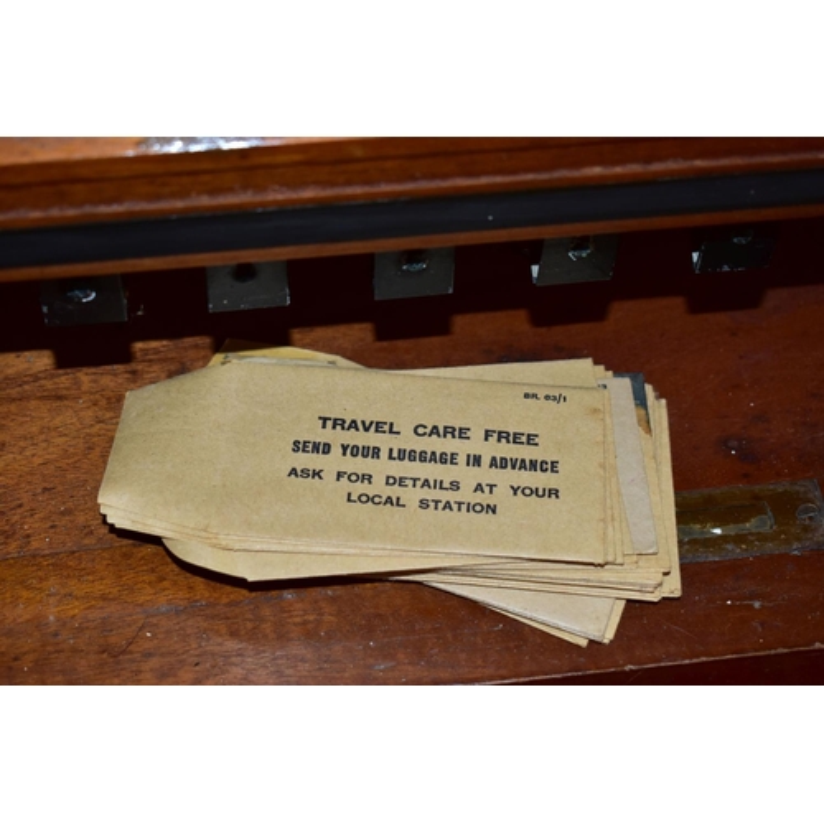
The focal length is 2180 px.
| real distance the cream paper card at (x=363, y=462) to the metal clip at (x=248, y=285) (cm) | 4.9 |
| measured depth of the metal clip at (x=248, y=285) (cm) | 48.1 |
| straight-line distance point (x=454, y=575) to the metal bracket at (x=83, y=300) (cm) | 10.3 |
